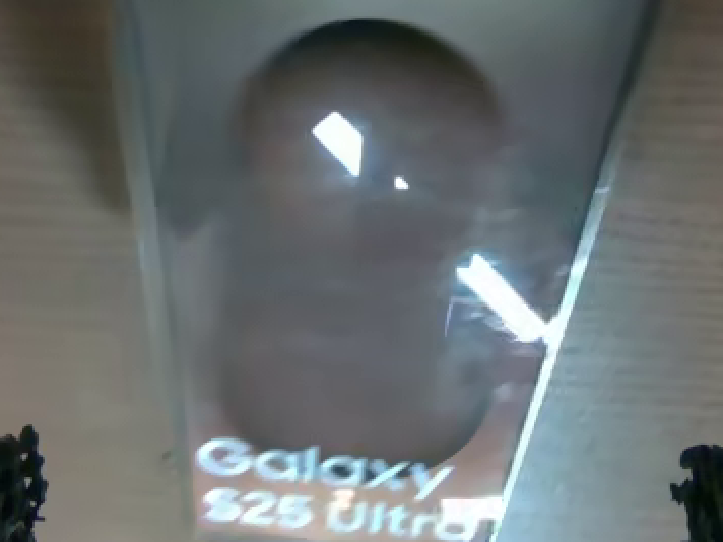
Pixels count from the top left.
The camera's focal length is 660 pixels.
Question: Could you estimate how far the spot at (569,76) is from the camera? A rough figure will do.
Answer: around 4 in

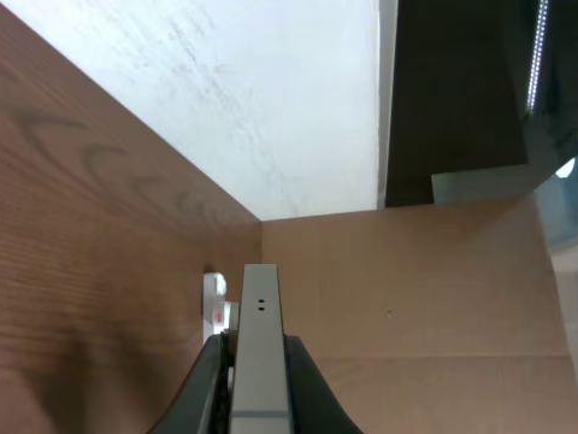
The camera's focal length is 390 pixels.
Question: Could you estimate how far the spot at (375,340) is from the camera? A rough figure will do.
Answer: around 42 in

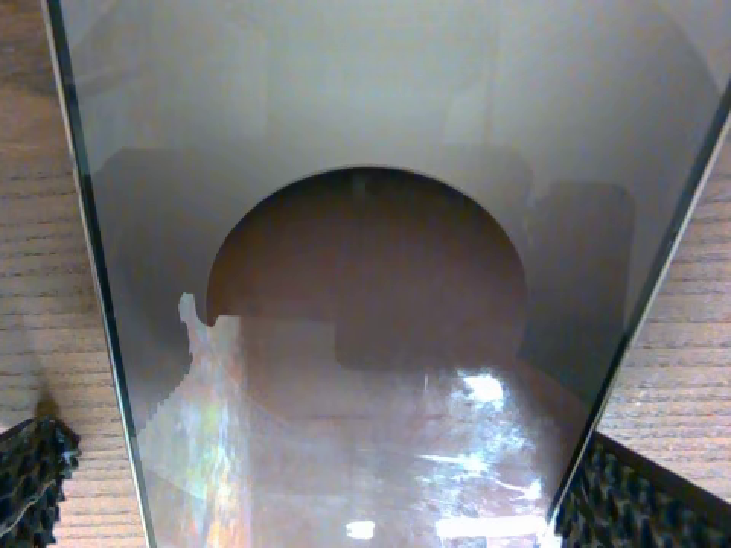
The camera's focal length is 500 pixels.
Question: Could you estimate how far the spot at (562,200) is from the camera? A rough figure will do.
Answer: around 3 in

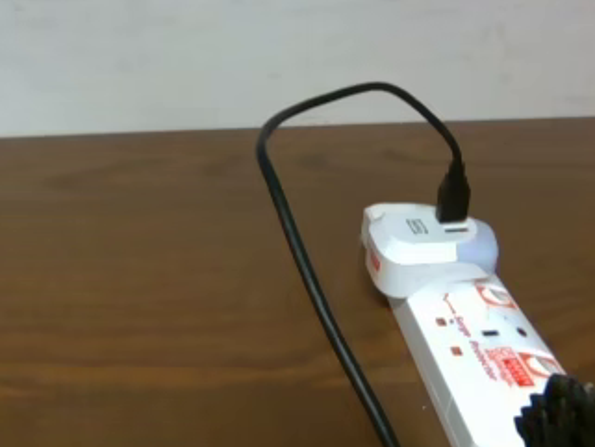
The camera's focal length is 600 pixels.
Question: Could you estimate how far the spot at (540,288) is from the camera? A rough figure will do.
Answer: around 16 in

